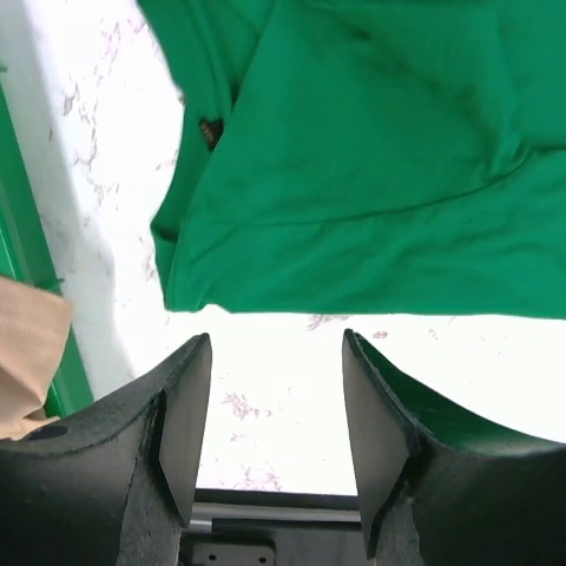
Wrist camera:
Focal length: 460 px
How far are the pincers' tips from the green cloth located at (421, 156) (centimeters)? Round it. Around 18 centimeters, I'd say.
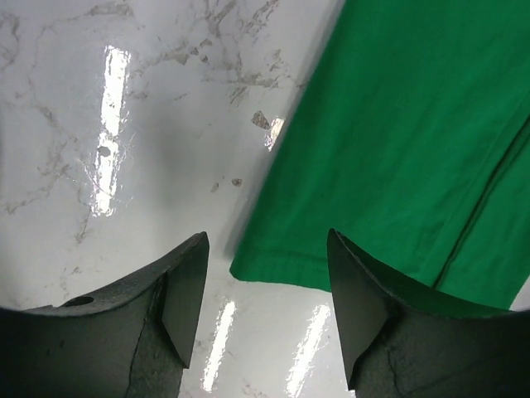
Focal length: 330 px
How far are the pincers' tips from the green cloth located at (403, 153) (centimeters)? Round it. Around 10 centimeters, I'd say.
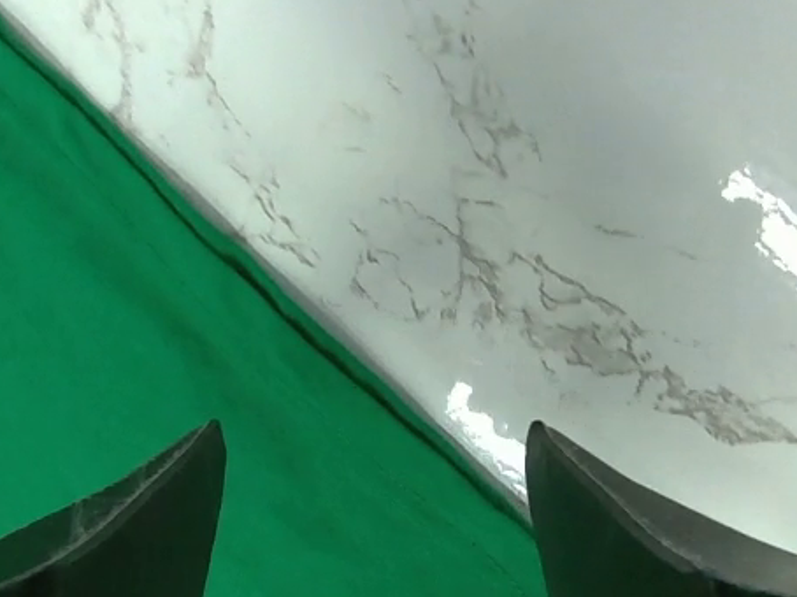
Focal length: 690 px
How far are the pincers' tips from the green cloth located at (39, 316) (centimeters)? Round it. Around 12 centimeters, I'd say.
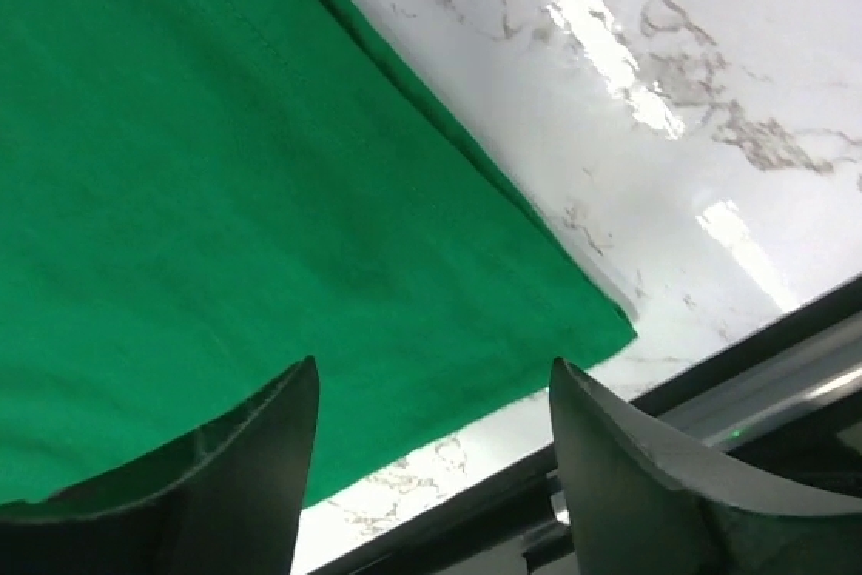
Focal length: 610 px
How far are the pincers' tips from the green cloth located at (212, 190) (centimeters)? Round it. Around 7 centimeters, I'd say.
